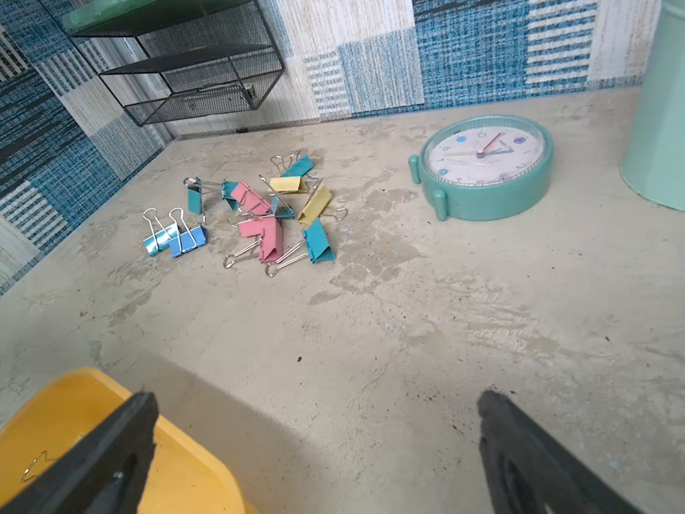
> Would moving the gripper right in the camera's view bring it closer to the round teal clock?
Yes
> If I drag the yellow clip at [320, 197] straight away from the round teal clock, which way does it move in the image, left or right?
Left
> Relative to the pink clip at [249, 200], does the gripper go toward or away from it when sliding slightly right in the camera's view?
Away from
